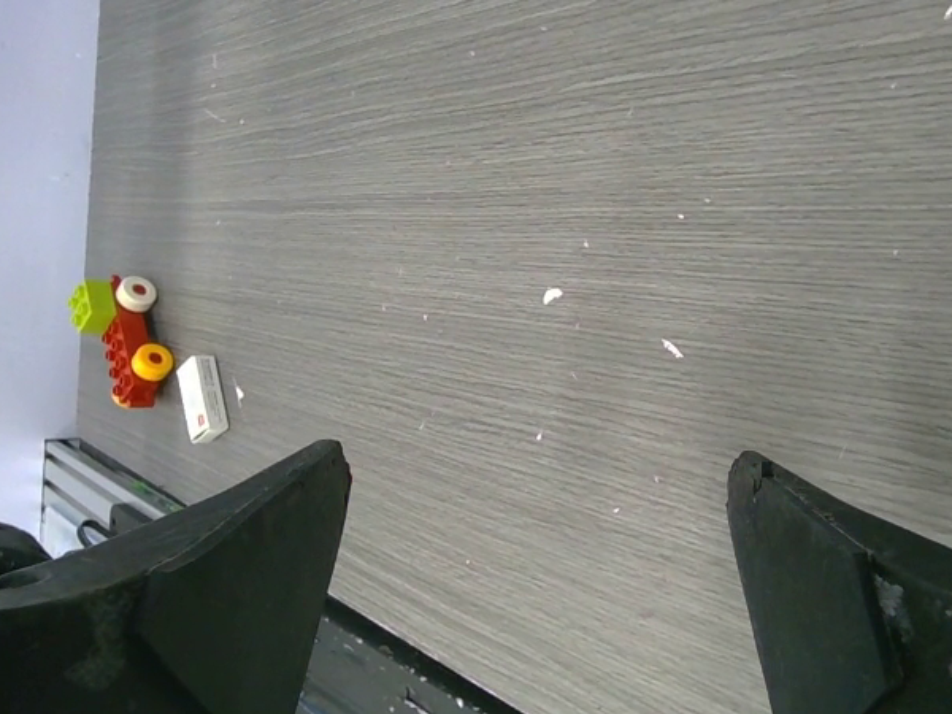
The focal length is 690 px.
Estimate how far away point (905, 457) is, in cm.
21.5
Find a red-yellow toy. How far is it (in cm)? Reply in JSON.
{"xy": [107, 302], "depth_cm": 54.1}
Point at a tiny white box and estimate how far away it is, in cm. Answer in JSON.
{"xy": [200, 384], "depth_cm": 47.9}
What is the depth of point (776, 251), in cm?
24.0
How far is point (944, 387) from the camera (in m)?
0.21
